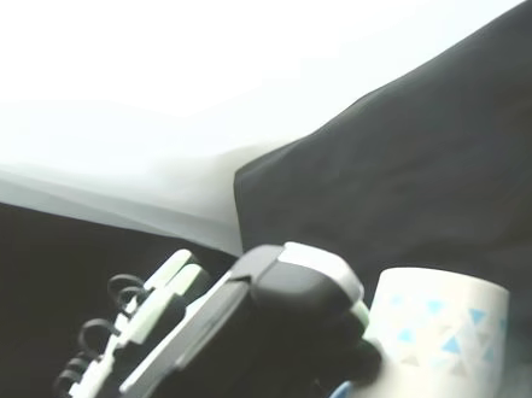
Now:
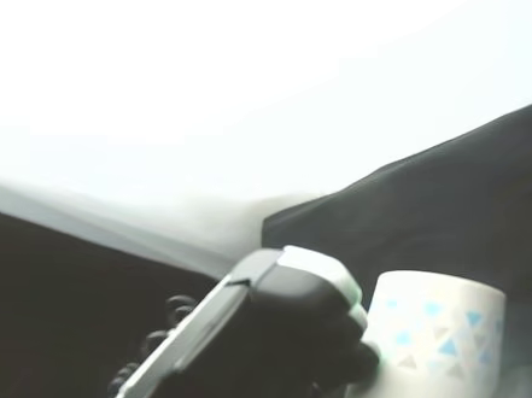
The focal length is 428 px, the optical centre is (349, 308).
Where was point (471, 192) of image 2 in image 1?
[462, 117]
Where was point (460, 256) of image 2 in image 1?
[454, 194]
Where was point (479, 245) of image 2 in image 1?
[475, 180]
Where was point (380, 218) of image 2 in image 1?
[360, 159]
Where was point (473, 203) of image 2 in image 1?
[465, 130]
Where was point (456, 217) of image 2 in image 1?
[447, 149]
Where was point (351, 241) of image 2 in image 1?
[331, 188]
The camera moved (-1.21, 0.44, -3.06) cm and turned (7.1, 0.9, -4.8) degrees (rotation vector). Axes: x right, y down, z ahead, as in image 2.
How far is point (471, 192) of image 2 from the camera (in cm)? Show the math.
Match in image 1: (462, 117)
Lens distortion: too large to triangulate
Depth ≈ 25.1 cm
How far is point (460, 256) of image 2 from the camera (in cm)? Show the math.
Match in image 1: (454, 194)
Lens distortion: small
Without the rotation = (454, 194) rotated by (-7.1, -0.9, 4.8) degrees = (451, 258)
Disparity in x = 451 − 460 = -9 px, too small to triangulate
Depth ≈ 25.5 cm
